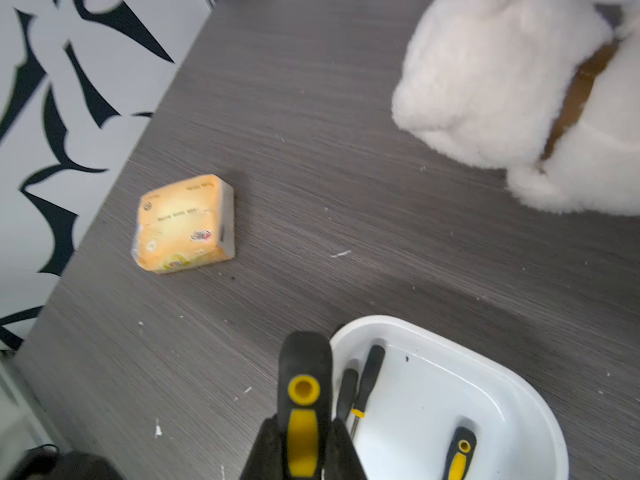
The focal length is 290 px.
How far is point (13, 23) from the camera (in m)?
0.393
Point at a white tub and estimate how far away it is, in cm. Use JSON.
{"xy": [442, 389], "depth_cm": 25.9}
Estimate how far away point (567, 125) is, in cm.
20.8
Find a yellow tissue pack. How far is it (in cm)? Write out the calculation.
Pixel: (185, 212)
Edges: (135, 234), (233, 214)
Size in the image = sqrt((233 - 135)^2 + (234 - 214)^2) = 100 px
Actual size: about 13.7 cm
Depth = focal length * actual size / size in the image = 290 * 13.7 / 100 = 39.7 cm
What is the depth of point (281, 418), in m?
0.078
